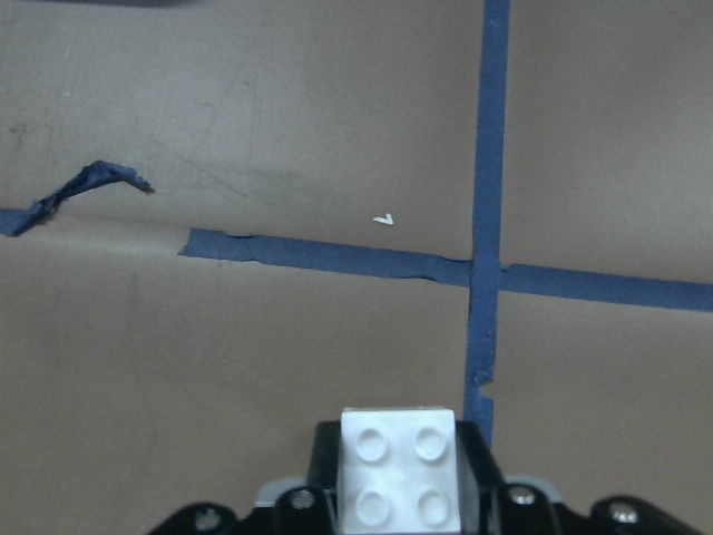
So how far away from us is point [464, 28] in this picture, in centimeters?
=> 20.1 cm
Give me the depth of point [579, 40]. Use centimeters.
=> 20.1 cm
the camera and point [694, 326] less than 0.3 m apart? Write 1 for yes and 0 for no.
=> 1
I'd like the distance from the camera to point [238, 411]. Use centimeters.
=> 16.9 cm
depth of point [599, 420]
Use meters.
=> 0.172 m
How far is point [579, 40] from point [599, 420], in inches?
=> 5.6 in
